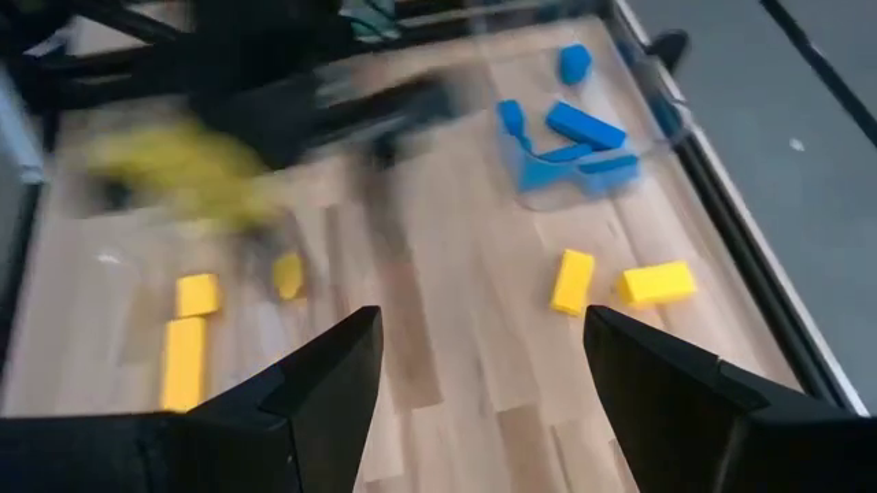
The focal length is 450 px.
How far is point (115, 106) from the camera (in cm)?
56.5
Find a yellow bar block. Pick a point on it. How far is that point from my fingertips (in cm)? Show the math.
Where the fingertips would meet: pixel (491, 324), depth ≈ 10.9 cm
Yellow bar block: pixel (652, 285), depth ≈ 41.4 cm
Ahead = object depth - fingertip depth = 41.4 - 10.9 = 30.5 cm
Right of the fingertips ≈ 18.1 cm
Down from the fingertips ≈ 1.6 cm
Straight-line distance = √(ahead² + right² + down²) = √(30.5² + 18.1² + 1.6²) = 35.5 cm
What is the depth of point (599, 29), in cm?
60.0
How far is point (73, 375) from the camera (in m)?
0.420
